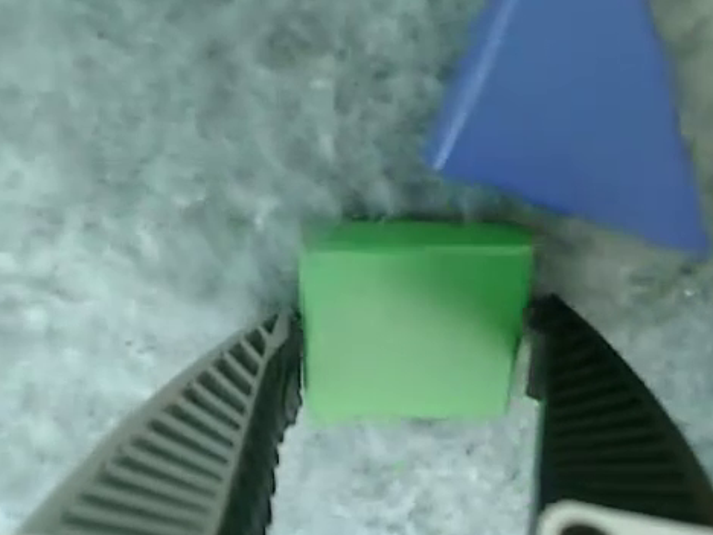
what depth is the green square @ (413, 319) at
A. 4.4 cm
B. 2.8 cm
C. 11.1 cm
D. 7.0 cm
C
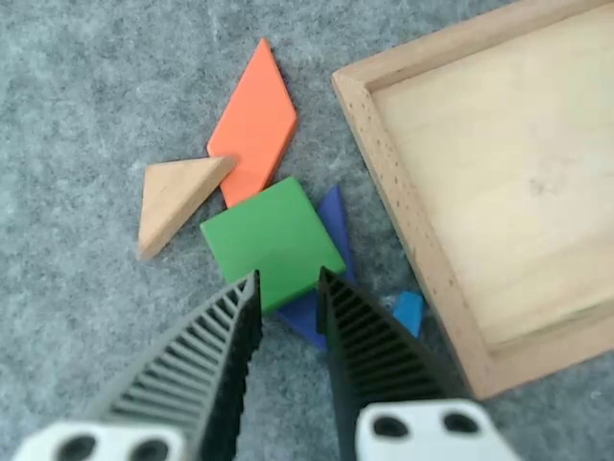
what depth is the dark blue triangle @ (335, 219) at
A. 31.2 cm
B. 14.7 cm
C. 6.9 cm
B
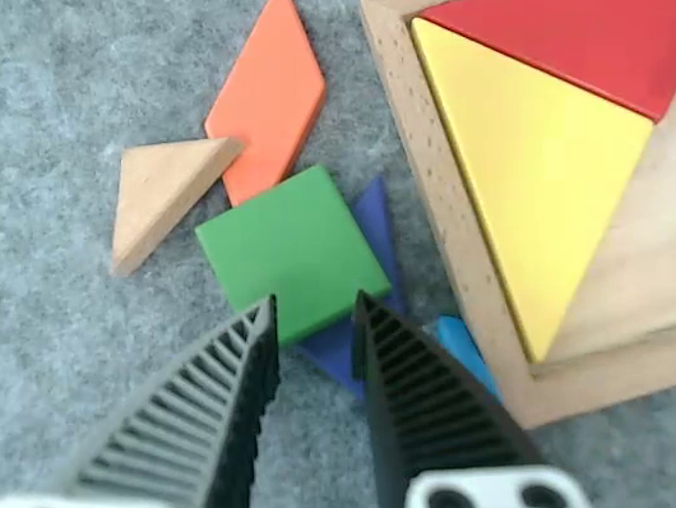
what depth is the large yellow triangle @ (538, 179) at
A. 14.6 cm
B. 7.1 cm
A
